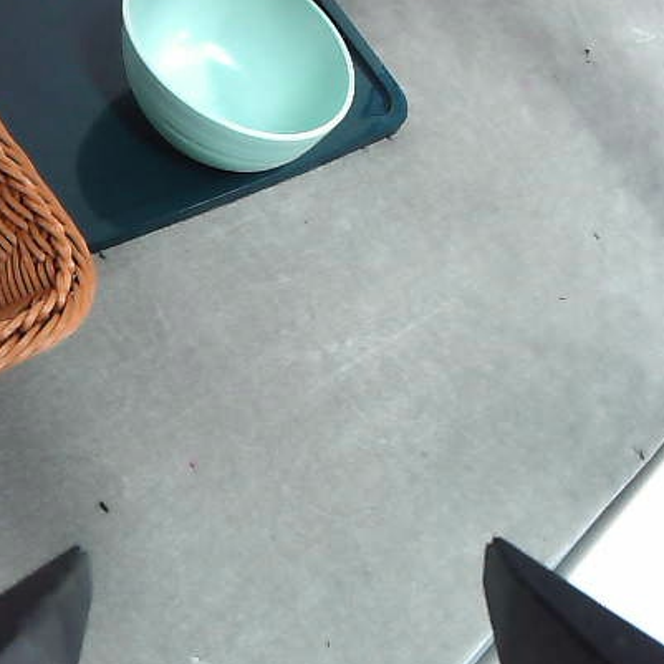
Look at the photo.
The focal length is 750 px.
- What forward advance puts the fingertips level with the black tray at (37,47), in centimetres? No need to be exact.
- 32cm
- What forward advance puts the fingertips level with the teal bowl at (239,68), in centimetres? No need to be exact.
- 36cm
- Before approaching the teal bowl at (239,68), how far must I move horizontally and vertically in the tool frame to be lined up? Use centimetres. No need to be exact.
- 3cm left, 9cm up
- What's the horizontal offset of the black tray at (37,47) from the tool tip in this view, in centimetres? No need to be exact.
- 13cm left
